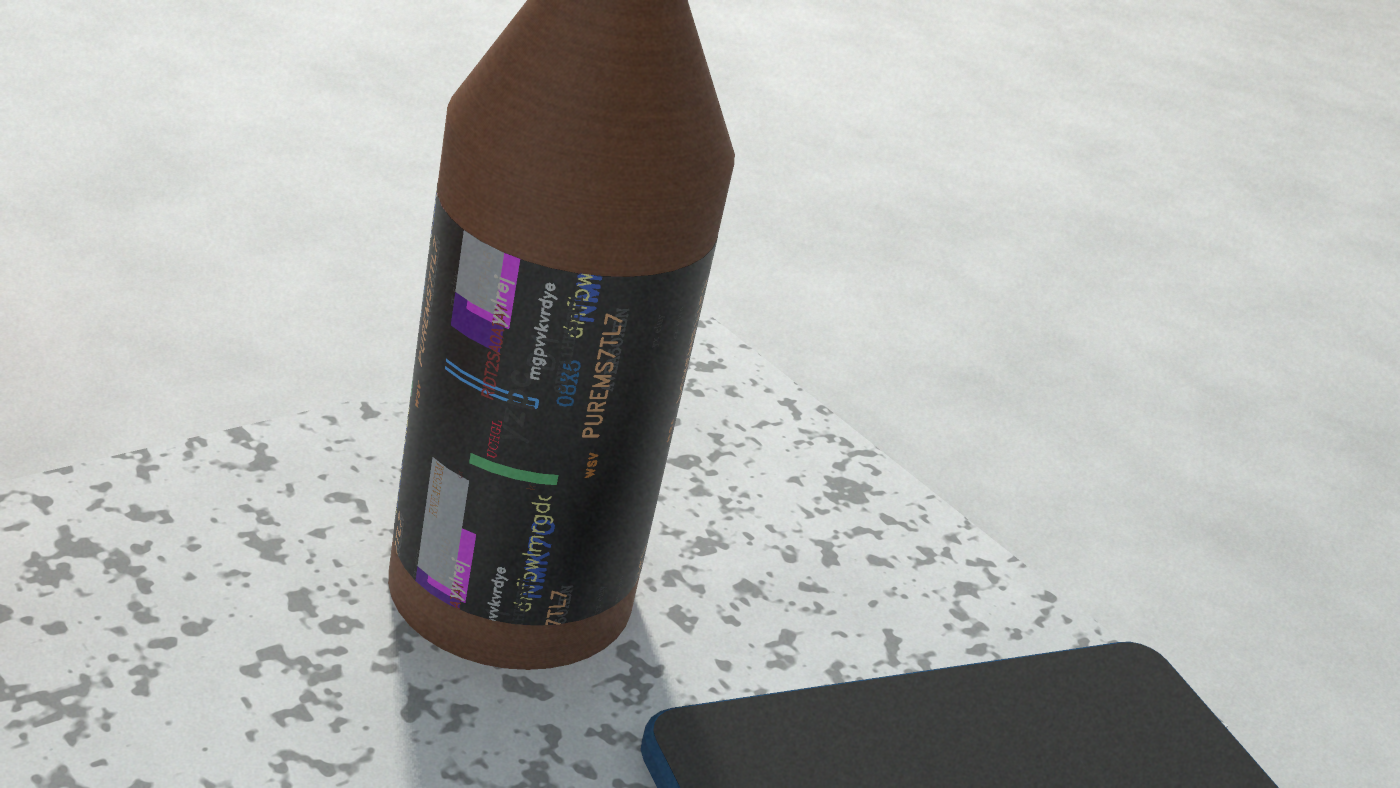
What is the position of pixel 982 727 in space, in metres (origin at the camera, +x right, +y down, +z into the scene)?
(0.073, 0.086, 0.423)

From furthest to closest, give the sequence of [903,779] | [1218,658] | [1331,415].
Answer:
[1331,415] → [1218,658] → [903,779]

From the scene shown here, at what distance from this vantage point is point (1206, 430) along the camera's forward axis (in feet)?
1.965

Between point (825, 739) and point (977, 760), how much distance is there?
0.039m

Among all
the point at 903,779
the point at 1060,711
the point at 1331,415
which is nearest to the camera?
the point at 903,779

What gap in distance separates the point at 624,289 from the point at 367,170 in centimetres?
30.6

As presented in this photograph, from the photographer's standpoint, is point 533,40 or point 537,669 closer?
point 533,40

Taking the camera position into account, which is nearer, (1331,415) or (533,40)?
(533,40)

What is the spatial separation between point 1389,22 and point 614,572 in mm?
932

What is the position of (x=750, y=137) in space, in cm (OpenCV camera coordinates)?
(2.3, -11.6, 74.4)

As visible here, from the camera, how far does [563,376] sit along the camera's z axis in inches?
14.65

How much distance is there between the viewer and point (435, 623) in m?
0.417

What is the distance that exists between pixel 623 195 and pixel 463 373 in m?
0.061

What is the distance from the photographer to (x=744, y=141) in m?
0.739

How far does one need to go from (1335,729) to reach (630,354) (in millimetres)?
241

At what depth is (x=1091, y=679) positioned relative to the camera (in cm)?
44.9

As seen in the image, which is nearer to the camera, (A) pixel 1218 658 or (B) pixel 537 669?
(B) pixel 537 669

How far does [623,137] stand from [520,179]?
0.078 ft

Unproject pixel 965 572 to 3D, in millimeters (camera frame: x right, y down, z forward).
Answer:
(80, 53, 493)

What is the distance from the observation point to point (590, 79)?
346mm

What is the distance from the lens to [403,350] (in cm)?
53.7

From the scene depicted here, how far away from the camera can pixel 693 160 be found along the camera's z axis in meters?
0.358

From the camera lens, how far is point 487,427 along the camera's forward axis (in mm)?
382
